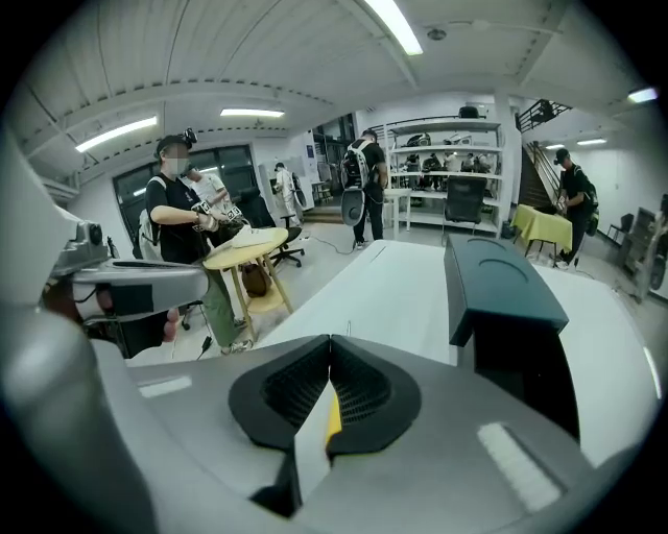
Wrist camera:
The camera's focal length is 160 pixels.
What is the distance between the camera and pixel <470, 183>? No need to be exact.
That's 146 centimetres.

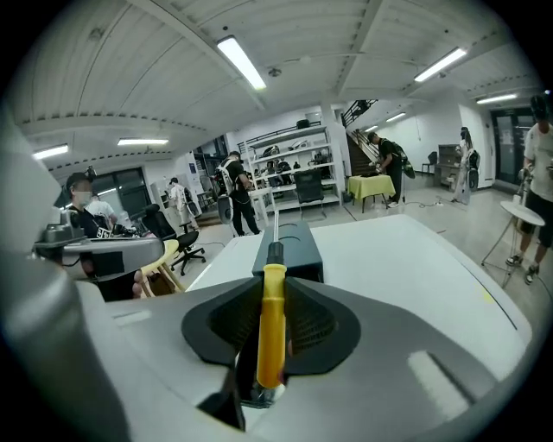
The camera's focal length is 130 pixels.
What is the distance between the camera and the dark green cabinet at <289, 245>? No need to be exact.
That's 33 centimetres.

